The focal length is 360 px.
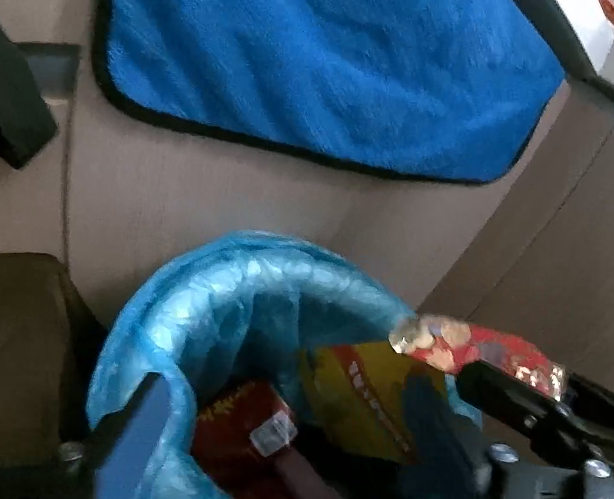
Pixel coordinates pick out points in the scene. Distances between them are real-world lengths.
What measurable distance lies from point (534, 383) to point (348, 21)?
0.20m

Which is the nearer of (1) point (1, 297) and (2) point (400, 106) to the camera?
(1) point (1, 297)

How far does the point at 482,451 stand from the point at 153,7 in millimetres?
192

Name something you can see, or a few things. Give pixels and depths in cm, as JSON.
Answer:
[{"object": "red carton", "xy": [242, 429], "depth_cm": 26.9}, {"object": "yellow packet", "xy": [360, 400], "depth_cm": 22.2}, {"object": "bright blue towel", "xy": [314, 22], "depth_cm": 15.3}]

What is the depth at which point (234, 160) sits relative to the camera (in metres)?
0.21

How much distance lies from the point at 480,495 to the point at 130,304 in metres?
0.17

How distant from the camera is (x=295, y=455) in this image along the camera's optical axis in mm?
266

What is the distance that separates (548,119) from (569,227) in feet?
0.37

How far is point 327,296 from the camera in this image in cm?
26.6

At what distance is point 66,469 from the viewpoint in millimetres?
57

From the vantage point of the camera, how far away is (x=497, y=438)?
1.153 ft

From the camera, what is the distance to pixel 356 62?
6.96 inches

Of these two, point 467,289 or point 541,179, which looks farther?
point 467,289

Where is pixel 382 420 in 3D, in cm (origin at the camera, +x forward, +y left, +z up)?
(21.0, -5.0, -10.8)

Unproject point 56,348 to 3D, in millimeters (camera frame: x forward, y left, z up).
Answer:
(150, 129, -49)

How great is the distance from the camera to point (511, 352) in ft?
0.51

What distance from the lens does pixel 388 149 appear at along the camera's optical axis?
232 mm

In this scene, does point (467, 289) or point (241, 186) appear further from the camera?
point (467, 289)
